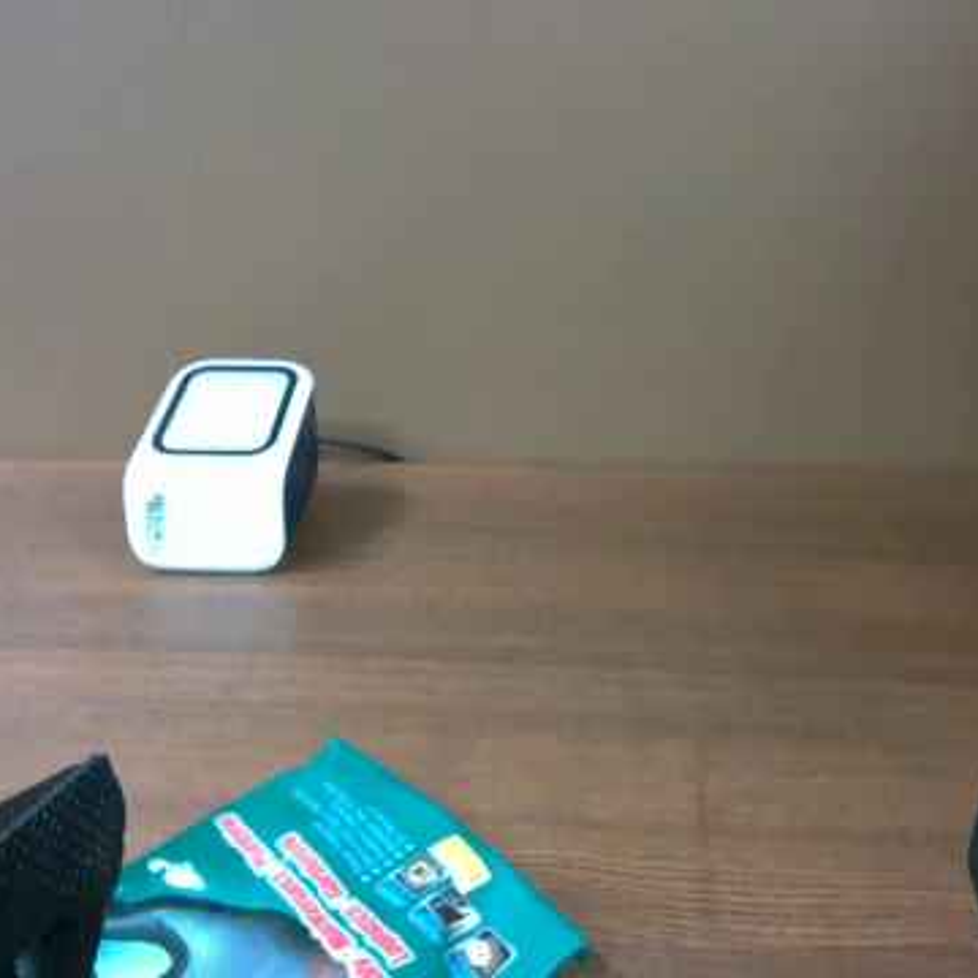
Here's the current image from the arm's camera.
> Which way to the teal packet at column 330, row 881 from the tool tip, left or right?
left
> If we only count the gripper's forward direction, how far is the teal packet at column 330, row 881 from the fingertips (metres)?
roughly 0.132 m
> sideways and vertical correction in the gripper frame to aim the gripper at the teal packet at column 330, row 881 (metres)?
0.071 m to the left and 0.162 m down
